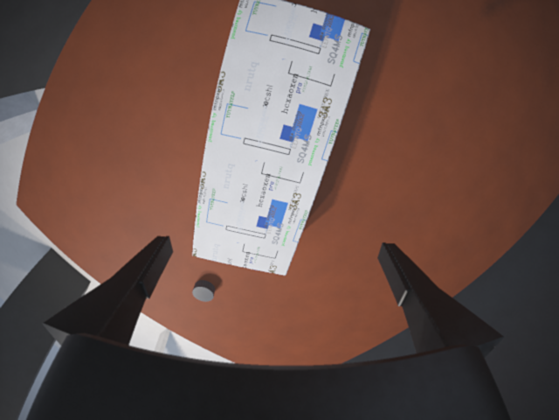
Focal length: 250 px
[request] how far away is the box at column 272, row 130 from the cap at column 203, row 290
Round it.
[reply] 21 cm
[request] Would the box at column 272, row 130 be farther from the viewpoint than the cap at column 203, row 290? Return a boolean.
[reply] false
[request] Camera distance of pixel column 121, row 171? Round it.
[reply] 22 cm
